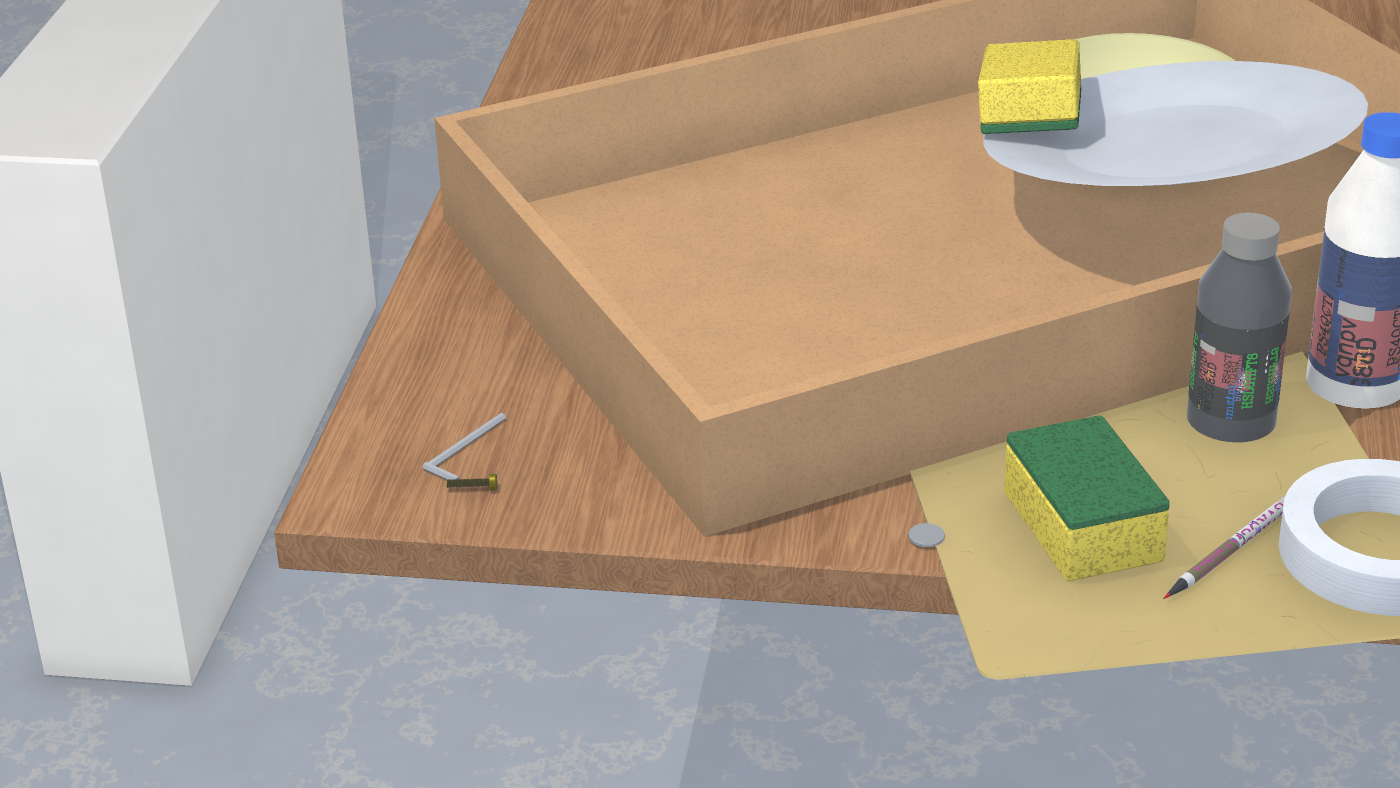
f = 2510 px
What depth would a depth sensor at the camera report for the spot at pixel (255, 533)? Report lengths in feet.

9.6 ft.

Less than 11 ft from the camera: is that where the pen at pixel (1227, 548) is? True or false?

True.

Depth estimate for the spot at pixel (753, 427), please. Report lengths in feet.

4.4 ft from the camera.

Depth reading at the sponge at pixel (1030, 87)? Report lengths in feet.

Estimated at 5.2 ft.

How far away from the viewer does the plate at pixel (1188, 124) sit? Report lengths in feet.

It's roughly 5.3 ft from the lens.

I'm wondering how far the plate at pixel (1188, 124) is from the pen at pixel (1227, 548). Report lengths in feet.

Close to 1.3 ft.

